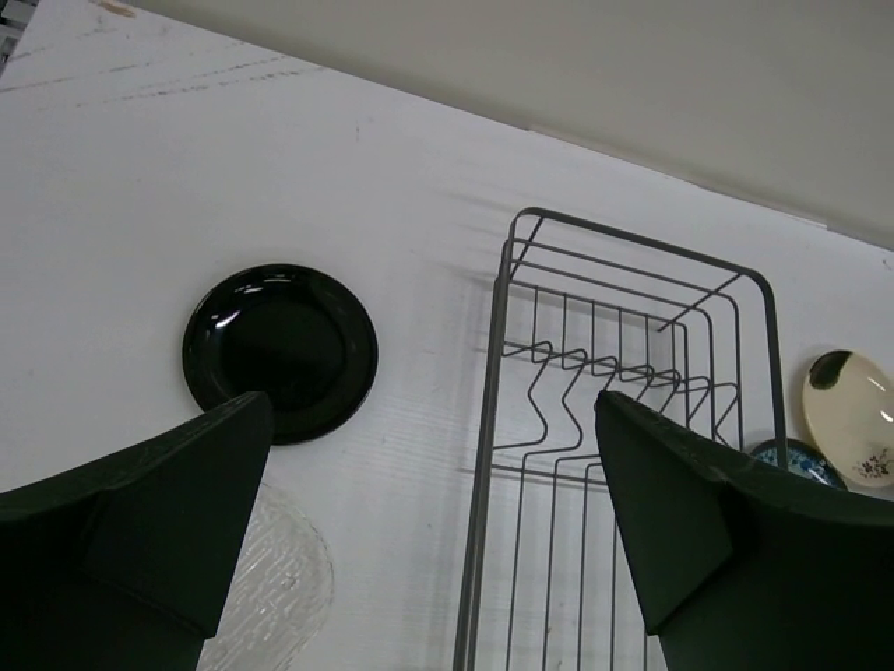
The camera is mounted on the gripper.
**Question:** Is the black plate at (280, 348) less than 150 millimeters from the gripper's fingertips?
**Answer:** no

